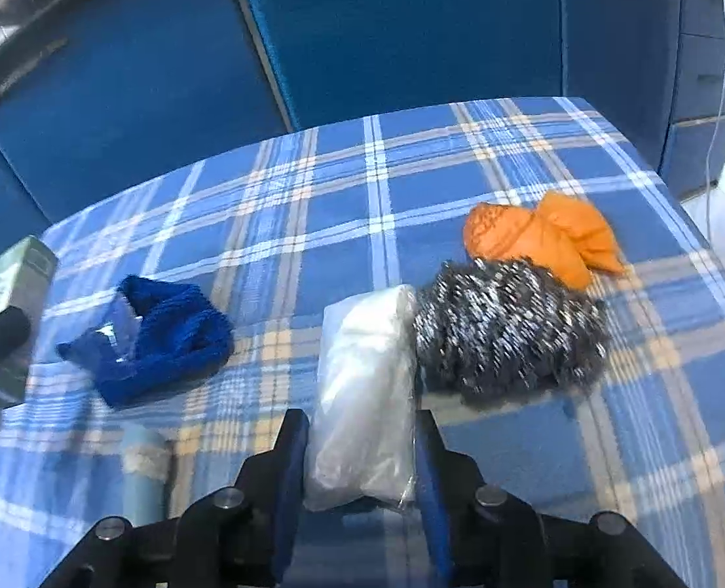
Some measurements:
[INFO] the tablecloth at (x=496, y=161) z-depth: 22.1 cm
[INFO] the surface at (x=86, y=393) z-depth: 17.9 cm
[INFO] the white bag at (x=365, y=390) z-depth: 10.6 cm
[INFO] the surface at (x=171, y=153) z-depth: 47.5 cm
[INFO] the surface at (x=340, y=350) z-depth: 11.7 cm
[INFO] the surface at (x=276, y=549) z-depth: 6.4 cm
